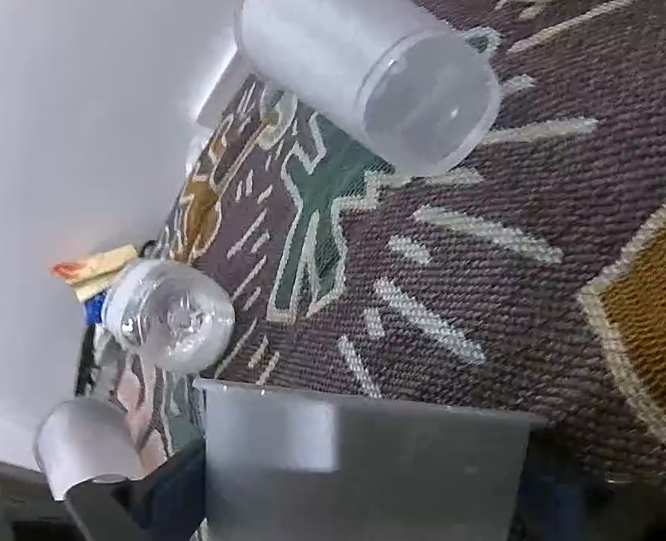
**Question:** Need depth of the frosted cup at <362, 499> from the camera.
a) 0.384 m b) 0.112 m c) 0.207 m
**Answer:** b)

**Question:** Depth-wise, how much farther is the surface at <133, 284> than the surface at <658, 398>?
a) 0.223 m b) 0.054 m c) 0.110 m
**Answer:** a)

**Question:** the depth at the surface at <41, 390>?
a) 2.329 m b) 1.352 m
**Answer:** a)

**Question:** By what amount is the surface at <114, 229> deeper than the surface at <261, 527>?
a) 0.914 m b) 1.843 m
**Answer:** b)

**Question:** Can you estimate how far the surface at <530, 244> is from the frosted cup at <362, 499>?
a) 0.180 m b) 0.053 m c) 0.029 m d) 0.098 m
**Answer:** d)

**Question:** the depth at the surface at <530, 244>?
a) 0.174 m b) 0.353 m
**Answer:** a)

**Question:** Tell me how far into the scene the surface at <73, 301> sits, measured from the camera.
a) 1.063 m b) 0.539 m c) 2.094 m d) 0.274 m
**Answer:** c)

